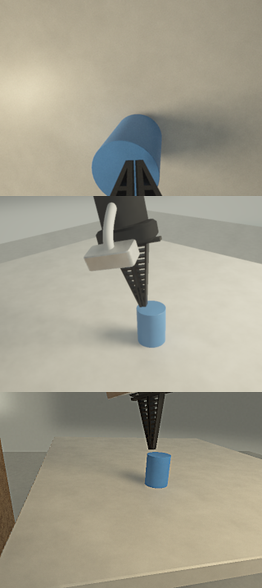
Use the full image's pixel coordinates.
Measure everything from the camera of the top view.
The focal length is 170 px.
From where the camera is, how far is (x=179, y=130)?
0.186 m

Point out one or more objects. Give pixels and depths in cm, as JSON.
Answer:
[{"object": "cylinder", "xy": [128, 145], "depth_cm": 12.4}]

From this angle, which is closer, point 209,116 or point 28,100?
point 209,116

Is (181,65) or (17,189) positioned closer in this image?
(181,65)

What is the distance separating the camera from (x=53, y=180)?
234mm

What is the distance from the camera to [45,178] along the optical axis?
0.236 m

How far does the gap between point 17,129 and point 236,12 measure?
0.939ft

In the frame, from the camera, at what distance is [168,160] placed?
0.195 m

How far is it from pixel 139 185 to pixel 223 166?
0.137 meters

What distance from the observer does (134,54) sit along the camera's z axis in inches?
7.07

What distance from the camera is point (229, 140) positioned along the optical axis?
0.177 m

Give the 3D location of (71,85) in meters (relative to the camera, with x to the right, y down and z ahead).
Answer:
(-0.071, -0.015, 0.201)

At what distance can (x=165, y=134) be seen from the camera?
190 mm

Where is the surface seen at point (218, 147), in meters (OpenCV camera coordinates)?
(0.093, 0.053, 0.181)

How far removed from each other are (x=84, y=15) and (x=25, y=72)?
10.1 cm

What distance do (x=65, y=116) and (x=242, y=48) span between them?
0.204m

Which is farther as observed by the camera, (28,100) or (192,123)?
(28,100)

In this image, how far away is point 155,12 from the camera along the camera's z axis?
0.551ft
